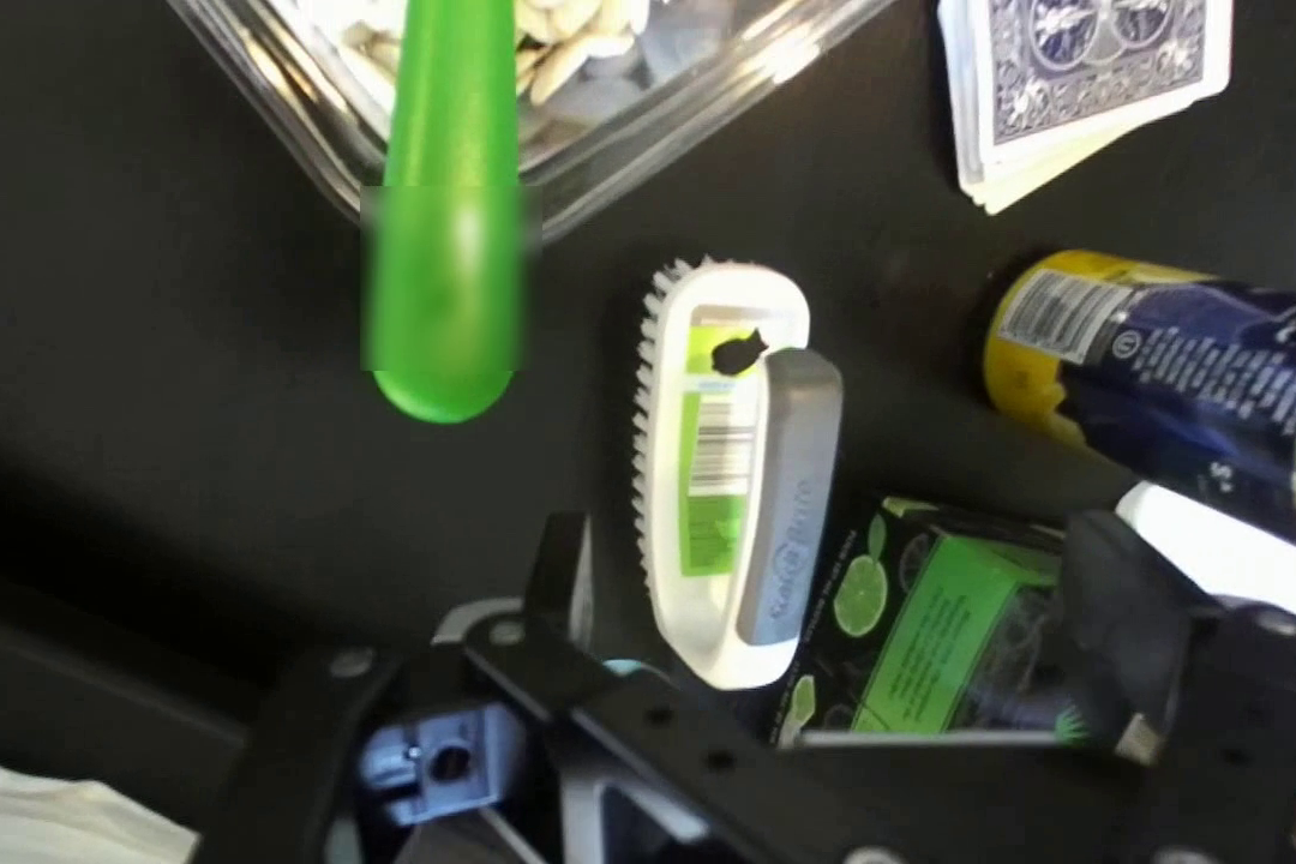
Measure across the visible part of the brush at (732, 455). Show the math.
True size ≈ 10.2 cm
Edge pixels: (711, 687), (750, 264)
Size in the image = √((750 - 711)² + (687 - 264)²) = 425 px
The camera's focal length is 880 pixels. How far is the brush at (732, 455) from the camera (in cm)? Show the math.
Depth = focal length · true size / size in the image = 880 · 10.2 / 425 = 21.1 cm
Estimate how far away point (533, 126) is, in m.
0.16
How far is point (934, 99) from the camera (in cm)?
24.3
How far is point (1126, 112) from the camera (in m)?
0.25
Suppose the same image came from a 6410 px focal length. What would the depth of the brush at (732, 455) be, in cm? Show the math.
Depth = focal length · true size / size in the image = 6410 · 10.2 / 425 = 153.8 cm
